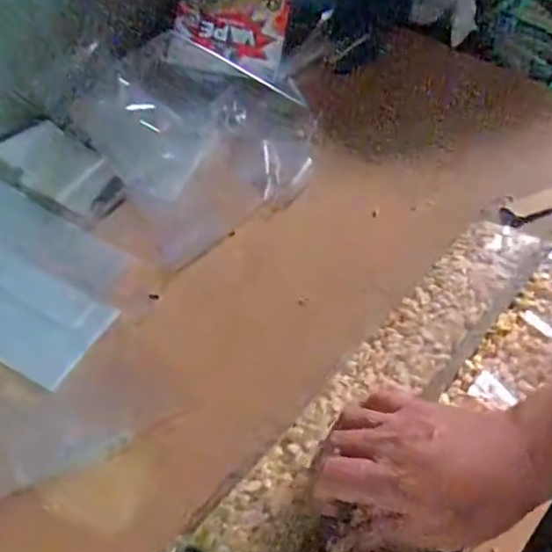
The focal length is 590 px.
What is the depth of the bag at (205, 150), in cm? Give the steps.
Opposite edges: (162, 34), (277, 209)
Real span ≈ 24.0 cm
Apparent span = sqrt((277 - 162)^2 + (209 - 34)^2) = 209 px
Depth = focal length * real span / apparent span = 590 * 24.0 / 209 = 67.8 cm
